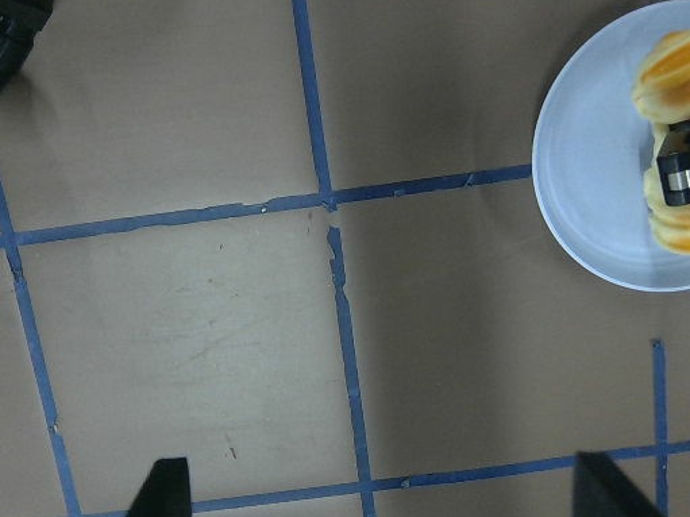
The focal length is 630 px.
Q1. Along the viewing direction, how far away is the bread at (682, 65)?
A. 372 mm
B. 183 mm
A1. A.

Q2. Under 600 mm from the camera, the point at (346, 185)?
A. Yes
B. No
A2. A.

Q3. From this vantage point, how far off is the plate at (596, 176)?
A. 1207 mm
B. 745 mm
C. 1954 mm
D. 460 mm
A3. D.

Q4. What's the length of the vector from the plate at (596, 176) to the bread at (682, 65)?
A. 48 mm
B. 105 mm
C. 229 mm
A4. B.

Q5. Distance, the point at (615, 116) to the point at (253, 338)?
A. 183 mm
B. 107 mm
C. 62 mm
D. 313 mm
A5. D.

Q6. I'm wondering how far the point at (268, 267) is from the point at (12, 328).
A. 864 mm
B. 205 mm
C. 421 mm
A6. B.

Q7. Is it more than 800 mm from the camera to the point at (222, 413)?
A. No
B. Yes
A7. A.

Q8. Camera-to-point at (253, 338) range?
A. 118 mm
B. 190 mm
C. 304 mm
D. 487 mm
A8. D.

